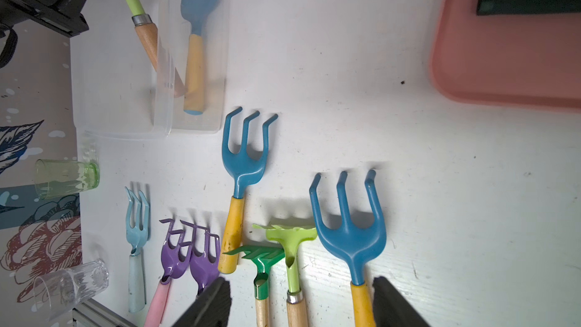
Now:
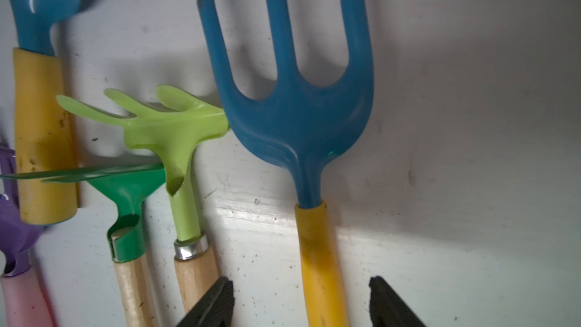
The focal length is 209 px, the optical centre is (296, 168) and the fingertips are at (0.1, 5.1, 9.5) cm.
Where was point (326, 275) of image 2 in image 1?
[367, 325]
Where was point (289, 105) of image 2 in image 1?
[346, 235]
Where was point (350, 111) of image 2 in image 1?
[377, 240]
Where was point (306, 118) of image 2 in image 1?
[354, 242]
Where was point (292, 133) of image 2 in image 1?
[349, 247]
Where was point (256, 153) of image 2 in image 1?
[331, 253]
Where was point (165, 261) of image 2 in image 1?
[277, 302]
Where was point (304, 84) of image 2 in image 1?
[354, 225]
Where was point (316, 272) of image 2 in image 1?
[362, 323]
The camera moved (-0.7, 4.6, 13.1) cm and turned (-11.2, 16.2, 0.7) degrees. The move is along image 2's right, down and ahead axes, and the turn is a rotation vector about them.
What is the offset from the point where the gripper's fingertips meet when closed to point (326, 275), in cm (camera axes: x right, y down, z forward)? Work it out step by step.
Same point in image 1: (367, 325)
Lens distortion: small, but non-square pixels can throw off triangulation
Depth: about 11.4 cm
Right of the camera: about 1.7 cm
Down from the camera: about 5.4 cm
From the fingertips = (right, down, depth) - fingertips = (1.7, 5.4, 11.4) - (0.1, 5.1, 9.5) = (1.6, 0.3, 1.9) cm
If I closed now, would that point be between the fingertips? no
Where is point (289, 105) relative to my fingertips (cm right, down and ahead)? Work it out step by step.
Same point in image 1: (346, 235)
Lens distortion: small, but non-square pixels can throw off triangulation
Depth: about 9.8 cm
Right of the camera: about -0.3 cm
Down from the camera: about -2.7 cm
From the fingertips = (right, down, depth) - fingertips = (-0.3, -2.7, 9.8) - (0.1, 5.1, 9.5) = (-0.4, -7.8, 0.3) cm
If I closed now, would that point be between the fingertips? no
